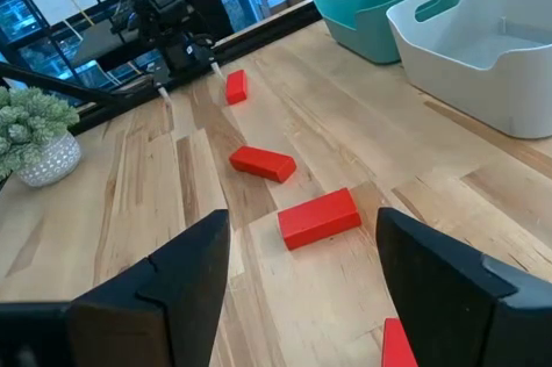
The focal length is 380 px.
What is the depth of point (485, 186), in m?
0.28
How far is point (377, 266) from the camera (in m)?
0.26
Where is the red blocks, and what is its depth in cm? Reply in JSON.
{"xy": [317, 216], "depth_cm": 29.3}
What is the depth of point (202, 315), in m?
0.08
